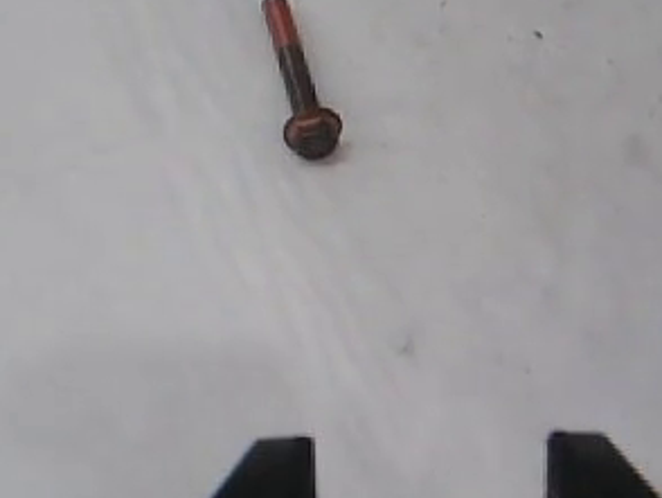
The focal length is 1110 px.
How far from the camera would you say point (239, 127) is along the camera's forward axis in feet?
1.245

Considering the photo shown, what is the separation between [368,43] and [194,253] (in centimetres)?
11.0

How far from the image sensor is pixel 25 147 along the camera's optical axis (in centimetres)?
36.7

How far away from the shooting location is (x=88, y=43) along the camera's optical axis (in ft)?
1.289

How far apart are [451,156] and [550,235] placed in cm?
4.4

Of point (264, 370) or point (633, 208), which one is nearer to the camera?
point (264, 370)

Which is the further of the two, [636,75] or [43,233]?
[636,75]

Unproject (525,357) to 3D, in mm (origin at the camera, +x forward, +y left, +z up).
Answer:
(343, -61, -34)

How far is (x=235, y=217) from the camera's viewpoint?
36.0 centimetres

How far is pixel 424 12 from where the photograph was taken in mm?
418

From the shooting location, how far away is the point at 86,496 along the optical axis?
308 millimetres

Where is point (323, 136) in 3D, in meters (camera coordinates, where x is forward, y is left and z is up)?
(0.368, 0.003, 0.037)

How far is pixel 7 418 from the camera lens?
12.50 inches

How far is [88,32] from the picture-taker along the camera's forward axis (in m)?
0.395

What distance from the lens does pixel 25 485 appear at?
12.12 inches

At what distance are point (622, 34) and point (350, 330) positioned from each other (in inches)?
6.79

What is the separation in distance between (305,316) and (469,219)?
0.067 meters

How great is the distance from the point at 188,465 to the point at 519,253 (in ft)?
0.416

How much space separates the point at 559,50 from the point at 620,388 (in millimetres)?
140

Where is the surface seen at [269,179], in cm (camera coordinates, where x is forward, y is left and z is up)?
(36.9, 2.0, 2.3)
